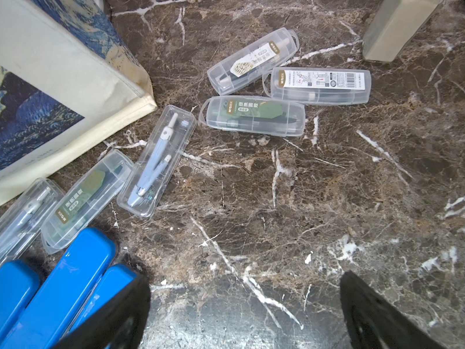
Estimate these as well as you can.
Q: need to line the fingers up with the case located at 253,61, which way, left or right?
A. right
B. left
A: A
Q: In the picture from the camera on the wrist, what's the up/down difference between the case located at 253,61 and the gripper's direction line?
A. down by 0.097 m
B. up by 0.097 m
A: B
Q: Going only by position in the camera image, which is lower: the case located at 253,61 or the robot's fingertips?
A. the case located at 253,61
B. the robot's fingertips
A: B
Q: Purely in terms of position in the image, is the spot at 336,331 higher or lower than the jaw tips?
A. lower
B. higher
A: A
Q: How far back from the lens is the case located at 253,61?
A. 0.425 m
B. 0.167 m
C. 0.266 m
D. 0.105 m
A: C
